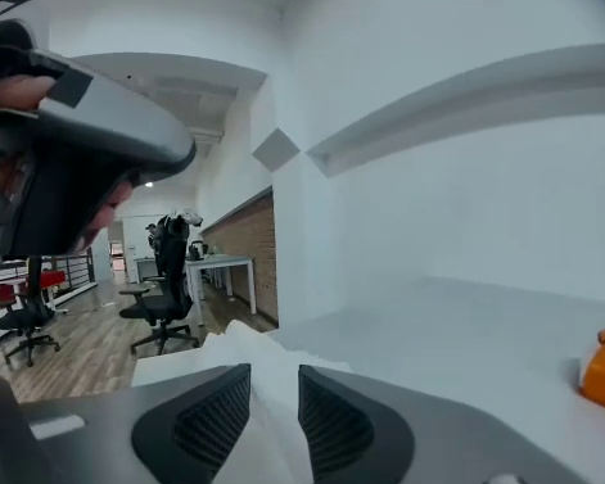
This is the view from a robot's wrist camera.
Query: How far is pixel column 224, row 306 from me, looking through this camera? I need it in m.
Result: about 2.623 m
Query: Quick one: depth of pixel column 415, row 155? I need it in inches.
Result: about 31.8 in
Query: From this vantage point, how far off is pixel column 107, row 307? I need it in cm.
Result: about 217.9 cm
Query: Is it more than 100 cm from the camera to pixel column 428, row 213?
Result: no
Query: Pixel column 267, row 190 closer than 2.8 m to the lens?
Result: yes
